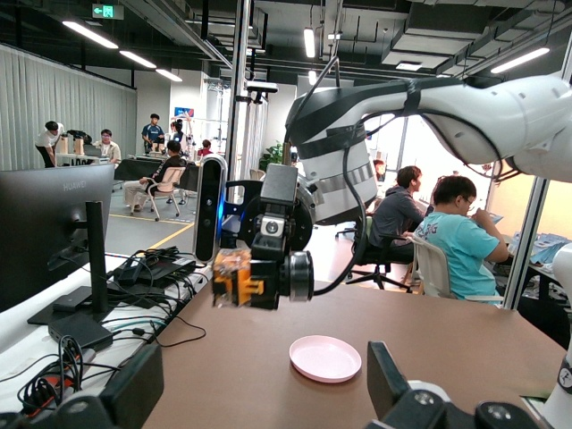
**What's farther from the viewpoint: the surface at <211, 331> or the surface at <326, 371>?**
The surface at <211, 331>

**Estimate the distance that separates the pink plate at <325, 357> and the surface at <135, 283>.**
719 mm

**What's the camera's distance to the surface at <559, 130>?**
439 mm

